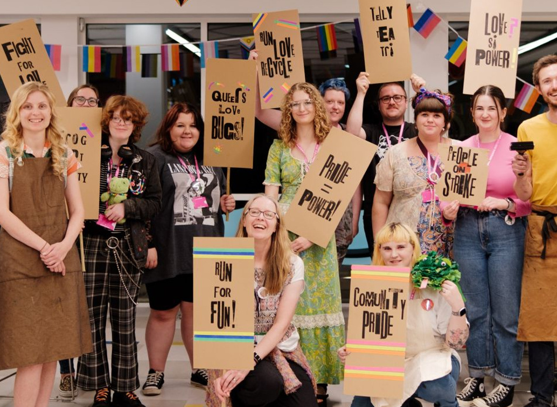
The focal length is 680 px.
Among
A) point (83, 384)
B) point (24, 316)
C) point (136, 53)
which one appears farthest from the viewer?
point (136, 53)

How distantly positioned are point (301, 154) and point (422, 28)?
2.35 m

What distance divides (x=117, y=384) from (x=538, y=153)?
223cm

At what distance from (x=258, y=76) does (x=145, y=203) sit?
1.05 m

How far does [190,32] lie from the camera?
5585 mm

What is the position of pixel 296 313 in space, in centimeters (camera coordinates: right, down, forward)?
(8, 53, 327)

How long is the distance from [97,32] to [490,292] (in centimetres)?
389

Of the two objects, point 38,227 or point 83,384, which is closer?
point 38,227

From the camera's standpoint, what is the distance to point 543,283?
3.06m

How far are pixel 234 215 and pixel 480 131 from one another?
2945mm

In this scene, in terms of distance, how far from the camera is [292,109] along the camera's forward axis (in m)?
3.28

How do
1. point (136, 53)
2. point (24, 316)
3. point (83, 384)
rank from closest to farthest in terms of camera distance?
point (24, 316), point (83, 384), point (136, 53)

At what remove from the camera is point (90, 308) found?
3199 millimetres

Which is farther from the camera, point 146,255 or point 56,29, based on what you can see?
point 56,29

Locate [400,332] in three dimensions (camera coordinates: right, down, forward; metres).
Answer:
(0.47, 0.50, 2.63)

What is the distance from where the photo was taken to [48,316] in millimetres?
2688

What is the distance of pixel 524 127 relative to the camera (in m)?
3.11

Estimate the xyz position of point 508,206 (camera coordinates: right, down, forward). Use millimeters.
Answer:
(1072, 16, 3158)

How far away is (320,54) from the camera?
220 inches

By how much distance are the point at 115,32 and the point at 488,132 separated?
3.50m

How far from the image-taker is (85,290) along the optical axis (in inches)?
117

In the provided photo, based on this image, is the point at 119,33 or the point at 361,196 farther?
the point at 119,33

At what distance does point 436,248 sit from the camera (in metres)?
3.31
